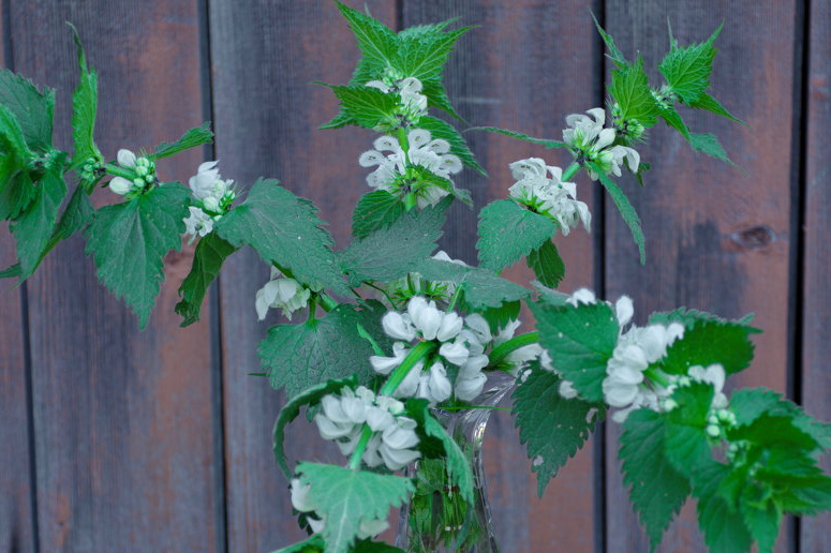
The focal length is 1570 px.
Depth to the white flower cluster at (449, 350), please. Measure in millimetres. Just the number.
699
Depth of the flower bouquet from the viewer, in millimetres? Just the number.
706
